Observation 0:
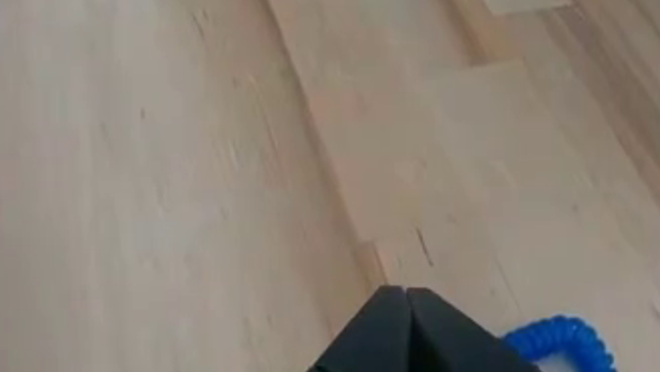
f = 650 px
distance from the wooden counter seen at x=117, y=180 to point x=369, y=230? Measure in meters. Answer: 0.086 meters.
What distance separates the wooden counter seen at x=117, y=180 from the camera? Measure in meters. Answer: 0.221 meters.
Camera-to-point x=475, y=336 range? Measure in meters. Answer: 0.084 meters.
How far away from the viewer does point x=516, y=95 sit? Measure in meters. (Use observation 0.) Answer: 0.258 meters.
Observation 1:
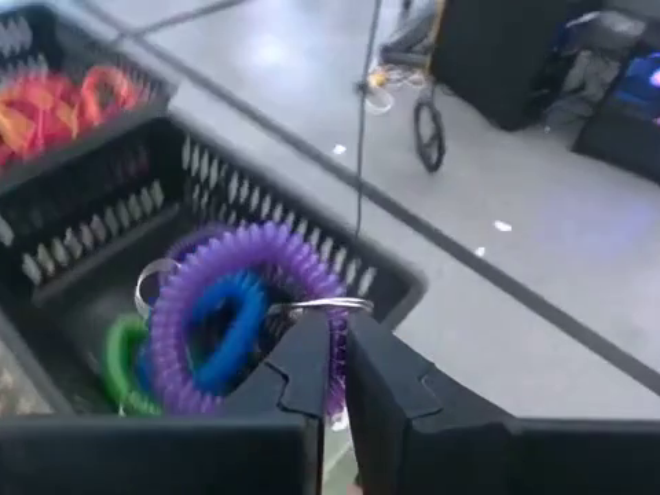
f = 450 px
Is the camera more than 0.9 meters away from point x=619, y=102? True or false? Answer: True.
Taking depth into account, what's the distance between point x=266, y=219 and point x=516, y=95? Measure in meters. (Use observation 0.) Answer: 0.114 meters.
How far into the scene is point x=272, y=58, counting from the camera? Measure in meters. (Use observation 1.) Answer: 2.362 meters.
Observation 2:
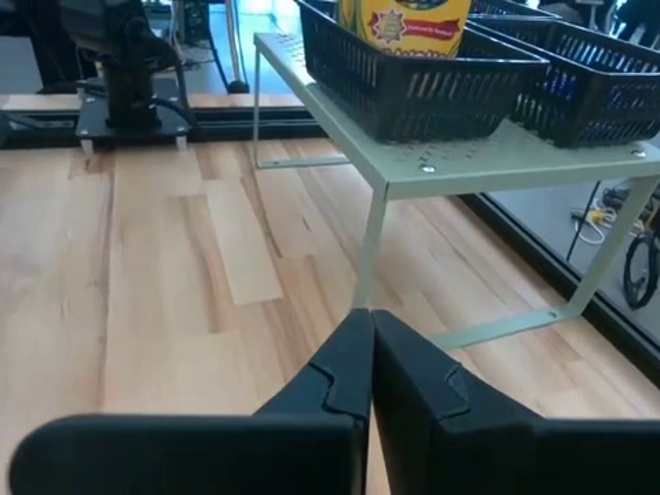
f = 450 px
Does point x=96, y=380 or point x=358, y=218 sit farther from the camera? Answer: Point x=358, y=218.
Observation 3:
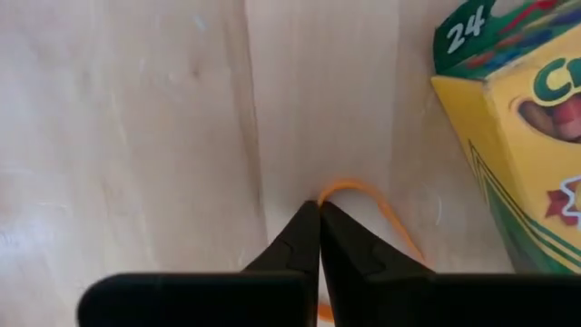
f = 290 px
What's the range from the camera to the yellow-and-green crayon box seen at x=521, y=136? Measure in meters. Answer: 0.074 meters.
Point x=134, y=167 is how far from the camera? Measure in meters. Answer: 0.106 meters.
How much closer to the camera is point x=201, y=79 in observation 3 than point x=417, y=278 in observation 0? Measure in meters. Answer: 0.115 meters.
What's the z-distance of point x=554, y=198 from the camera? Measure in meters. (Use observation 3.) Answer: 0.079 meters.
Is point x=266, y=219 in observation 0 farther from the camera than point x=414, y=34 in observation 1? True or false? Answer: False.
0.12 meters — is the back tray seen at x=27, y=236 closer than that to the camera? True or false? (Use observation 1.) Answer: False.
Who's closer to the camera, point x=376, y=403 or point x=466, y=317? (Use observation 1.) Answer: Point x=376, y=403.
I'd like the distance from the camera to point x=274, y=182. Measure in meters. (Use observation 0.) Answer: 0.226 meters.
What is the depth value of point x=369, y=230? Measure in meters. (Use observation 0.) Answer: 0.219 meters.
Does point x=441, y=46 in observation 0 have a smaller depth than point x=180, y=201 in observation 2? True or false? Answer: True.
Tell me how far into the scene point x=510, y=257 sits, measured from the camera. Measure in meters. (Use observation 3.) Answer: 0.108 meters.
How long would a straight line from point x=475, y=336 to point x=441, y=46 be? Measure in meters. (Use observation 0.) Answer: 0.203 meters.
